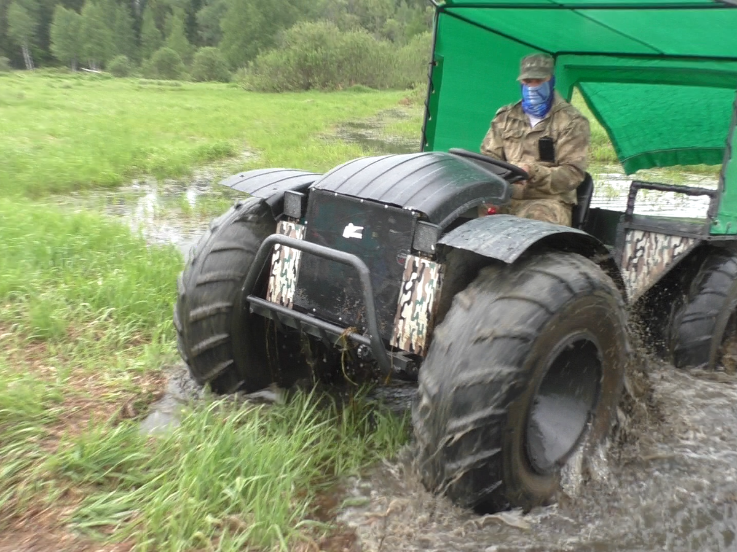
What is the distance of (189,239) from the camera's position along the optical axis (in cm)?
709

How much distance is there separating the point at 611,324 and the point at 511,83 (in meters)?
3.12

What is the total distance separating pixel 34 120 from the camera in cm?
1458

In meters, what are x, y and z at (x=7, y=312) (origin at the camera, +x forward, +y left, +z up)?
(4.18, 2.17, -0.22)

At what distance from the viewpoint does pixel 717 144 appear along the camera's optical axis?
556 centimetres

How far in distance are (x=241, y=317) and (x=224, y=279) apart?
19cm

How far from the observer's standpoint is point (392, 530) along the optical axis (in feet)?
8.39

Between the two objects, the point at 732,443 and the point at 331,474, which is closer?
the point at 331,474

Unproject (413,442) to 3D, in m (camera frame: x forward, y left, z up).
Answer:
(2.40, -0.16, -0.60)

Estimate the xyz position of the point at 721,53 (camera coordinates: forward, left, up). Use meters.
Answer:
(4.37, -2.37, 1.50)

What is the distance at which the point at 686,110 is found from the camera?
5490 millimetres

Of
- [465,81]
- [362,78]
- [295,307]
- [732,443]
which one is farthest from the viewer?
[362,78]

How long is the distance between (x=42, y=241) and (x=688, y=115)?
537cm

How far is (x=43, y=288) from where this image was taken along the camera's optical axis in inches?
185

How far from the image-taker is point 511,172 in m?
3.36

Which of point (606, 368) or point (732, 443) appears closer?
point (606, 368)

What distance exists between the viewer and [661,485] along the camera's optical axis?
3.05 metres

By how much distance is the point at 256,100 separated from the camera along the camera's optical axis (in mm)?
33285

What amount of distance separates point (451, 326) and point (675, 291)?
2506mm

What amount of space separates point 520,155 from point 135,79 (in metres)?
48.8

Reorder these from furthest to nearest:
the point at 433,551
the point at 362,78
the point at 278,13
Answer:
the point at 278,13, the point at 362,78, the point at 433,551

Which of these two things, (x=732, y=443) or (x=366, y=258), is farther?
(x=732, y=443)

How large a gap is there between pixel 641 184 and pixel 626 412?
1991mm
